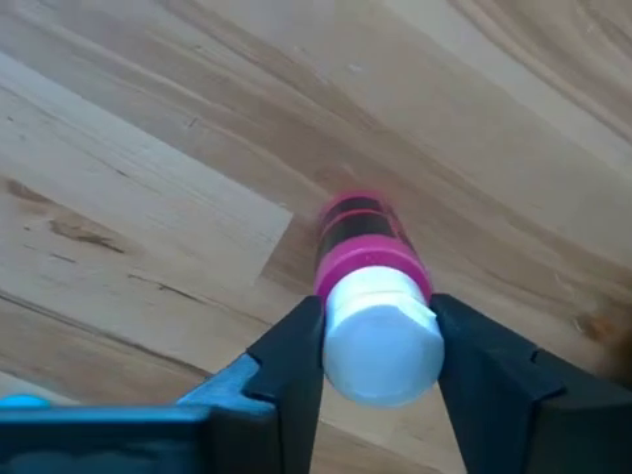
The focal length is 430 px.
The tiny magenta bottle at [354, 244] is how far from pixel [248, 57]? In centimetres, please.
9.5 cm
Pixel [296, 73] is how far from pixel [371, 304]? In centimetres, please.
11.3 cm
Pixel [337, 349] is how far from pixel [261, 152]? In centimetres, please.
10.8 cm
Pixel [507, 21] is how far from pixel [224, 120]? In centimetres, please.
11.8 cm
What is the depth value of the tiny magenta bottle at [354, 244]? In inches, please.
4.5 in
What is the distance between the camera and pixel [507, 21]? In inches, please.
6.4 in
